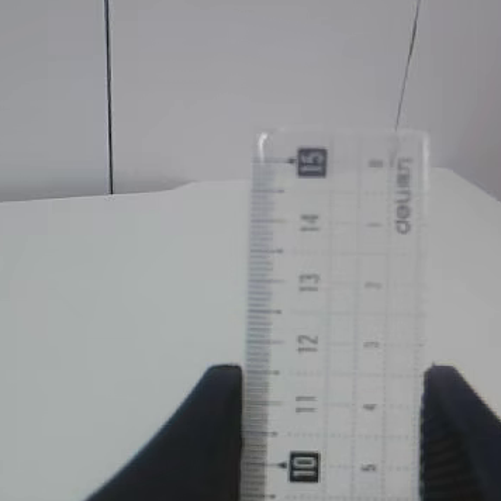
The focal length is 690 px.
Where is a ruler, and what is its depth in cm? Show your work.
Position in the image: (335, 321)
Edges: (245, 363), (424, 363)
Apparent span = 424 - 245 = 179 px
Real span ≈ 3.0 cm
Distance from the camera = focal length · real span / apparent span = 690 · 3.0 / 179 = 11.6 cm
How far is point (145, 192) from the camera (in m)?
0.87
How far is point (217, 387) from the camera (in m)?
0.11
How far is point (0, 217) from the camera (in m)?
0.74
